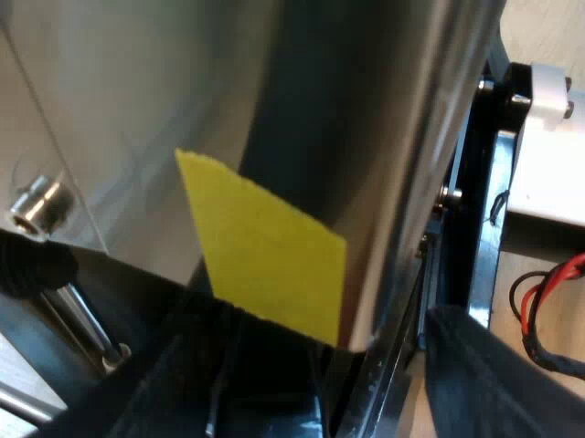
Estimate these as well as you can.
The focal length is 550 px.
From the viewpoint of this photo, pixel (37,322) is 191 mm away.
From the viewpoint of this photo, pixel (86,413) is 80 mm away.
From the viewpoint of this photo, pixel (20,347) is 188 mm away.
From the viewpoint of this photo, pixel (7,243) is 152 mm away.
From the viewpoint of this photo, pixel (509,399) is 80 mm away.
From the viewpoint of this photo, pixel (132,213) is 93 mm away.
